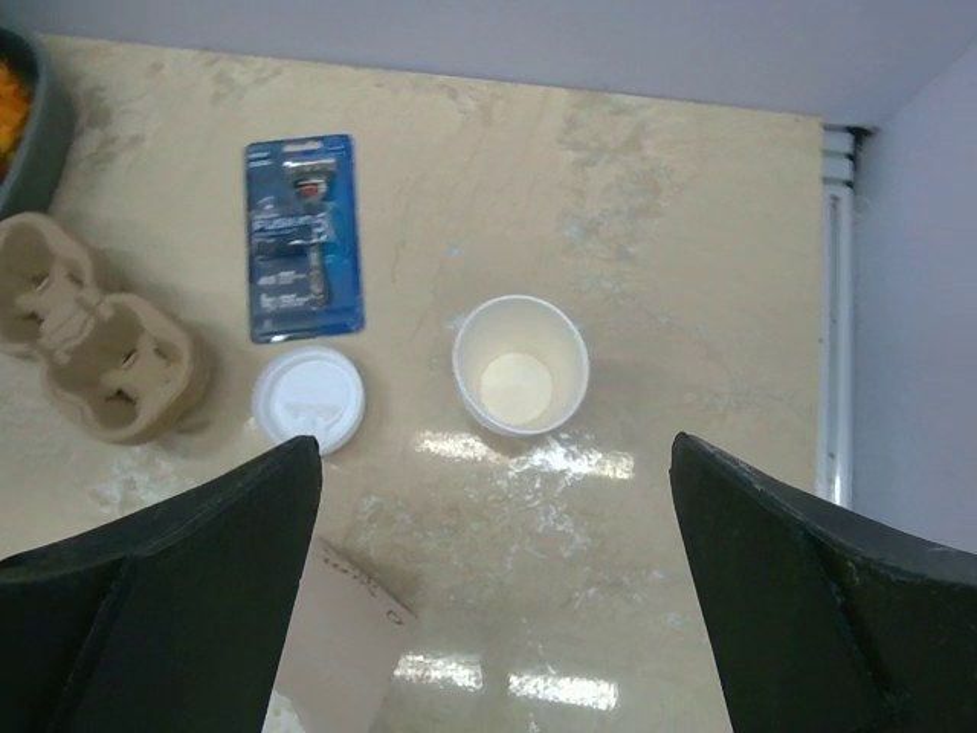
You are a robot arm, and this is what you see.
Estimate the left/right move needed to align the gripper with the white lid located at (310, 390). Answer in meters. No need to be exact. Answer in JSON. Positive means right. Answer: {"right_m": -0.16}
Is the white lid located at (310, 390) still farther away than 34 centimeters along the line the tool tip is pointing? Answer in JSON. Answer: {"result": false}
